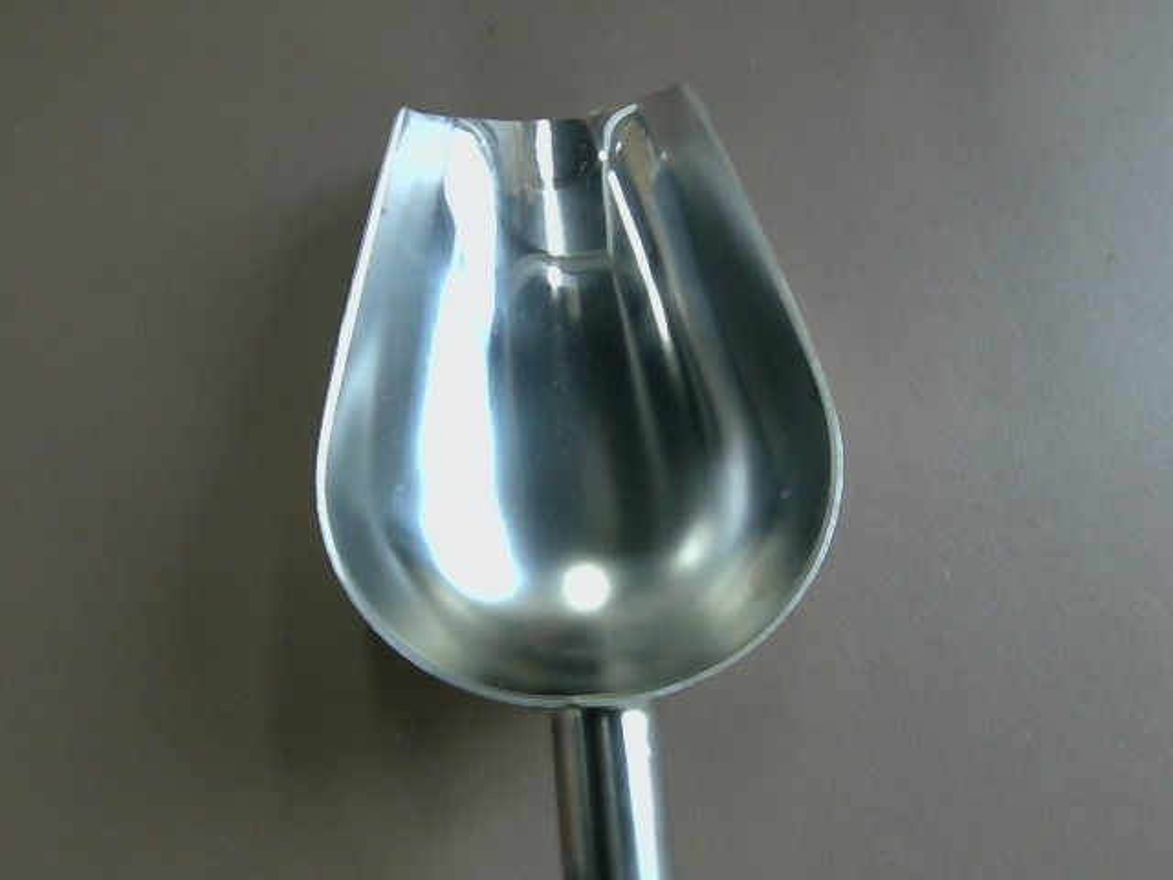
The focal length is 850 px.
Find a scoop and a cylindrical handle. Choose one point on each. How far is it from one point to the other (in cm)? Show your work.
Scoop: at (580, 453), depth ≈ 17.5 cm
Cylindrical handle: at (605, 747), depth ≈ 14.5 cm
Difference in the image plane ≈ 5.0 cm
Depth difference = 17.5 − 14.5 = 3.0 cm
Total distance = √(difference in the image plane² + depth difference²) = √(5.0² + 3.0²) = 5.8 cm
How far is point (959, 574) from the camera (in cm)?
19.3
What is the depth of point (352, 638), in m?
0.192
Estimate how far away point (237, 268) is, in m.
0.213
